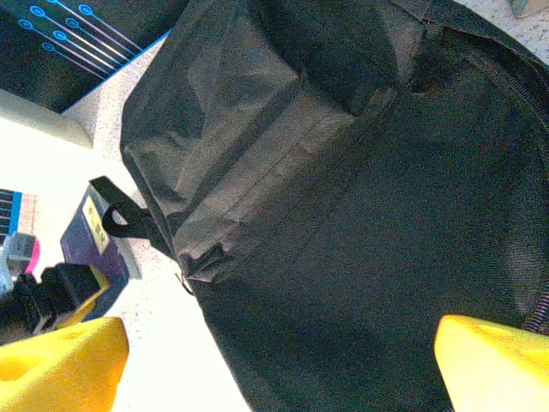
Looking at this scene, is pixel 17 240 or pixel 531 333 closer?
pixel 531 333

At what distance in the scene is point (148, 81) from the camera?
0.375m

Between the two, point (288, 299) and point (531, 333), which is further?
point (288, 299)

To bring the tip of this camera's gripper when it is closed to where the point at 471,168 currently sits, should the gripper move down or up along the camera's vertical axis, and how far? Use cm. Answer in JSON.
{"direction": "up", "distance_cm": 6.0}

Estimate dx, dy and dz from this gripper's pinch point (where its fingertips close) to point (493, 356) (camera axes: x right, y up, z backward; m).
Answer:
(0.044, 0.004, 0.023)

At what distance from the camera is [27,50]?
54.2 centimetres

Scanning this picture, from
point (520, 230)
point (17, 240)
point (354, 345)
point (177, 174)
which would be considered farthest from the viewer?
point (17, 240)

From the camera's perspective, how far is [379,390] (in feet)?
0.648

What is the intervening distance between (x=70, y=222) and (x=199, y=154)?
345mm

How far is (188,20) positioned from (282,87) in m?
0.166

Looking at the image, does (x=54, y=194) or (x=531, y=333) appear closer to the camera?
(x=531, y=333)

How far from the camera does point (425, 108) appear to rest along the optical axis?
0.229m

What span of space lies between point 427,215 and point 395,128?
0.067 metres

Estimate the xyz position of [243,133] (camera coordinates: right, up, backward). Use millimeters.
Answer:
(-27, 62, -274)

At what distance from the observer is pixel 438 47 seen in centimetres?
22.3

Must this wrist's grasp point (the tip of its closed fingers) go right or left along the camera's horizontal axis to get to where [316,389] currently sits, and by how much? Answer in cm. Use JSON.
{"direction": "right", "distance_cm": 2.5}

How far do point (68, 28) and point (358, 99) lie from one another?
0.507 metres

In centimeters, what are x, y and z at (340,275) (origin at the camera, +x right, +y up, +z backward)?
(4.7, -4.8, -24.4)

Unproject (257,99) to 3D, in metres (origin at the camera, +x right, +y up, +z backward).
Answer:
(-0.014, 0.087, -0.264)

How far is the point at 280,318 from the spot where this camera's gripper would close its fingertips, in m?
0.166

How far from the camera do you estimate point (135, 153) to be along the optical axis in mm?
339

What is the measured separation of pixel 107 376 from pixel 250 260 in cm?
20.9

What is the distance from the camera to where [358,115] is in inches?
9.63

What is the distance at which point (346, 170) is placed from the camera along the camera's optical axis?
257 millimetres

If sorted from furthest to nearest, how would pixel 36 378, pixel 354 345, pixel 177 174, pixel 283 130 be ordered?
pixel 177 174
pixel 283 130
pixel 354 345
pixel 36 378

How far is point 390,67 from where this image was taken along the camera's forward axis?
0.237 m

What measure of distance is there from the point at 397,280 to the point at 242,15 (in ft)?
0.763
